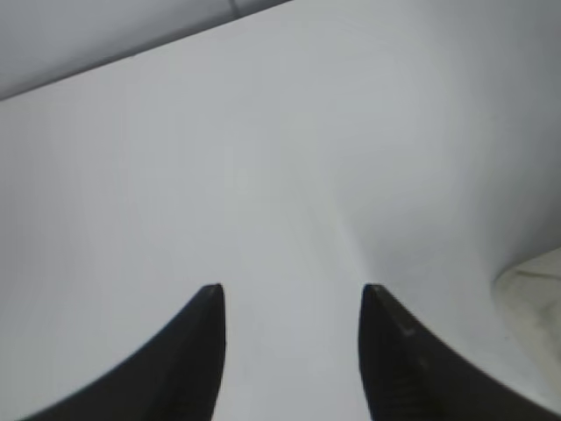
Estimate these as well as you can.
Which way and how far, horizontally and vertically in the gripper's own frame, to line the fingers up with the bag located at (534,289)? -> right: 8.6 in, down: 5.5 in
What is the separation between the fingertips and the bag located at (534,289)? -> 13.7 in
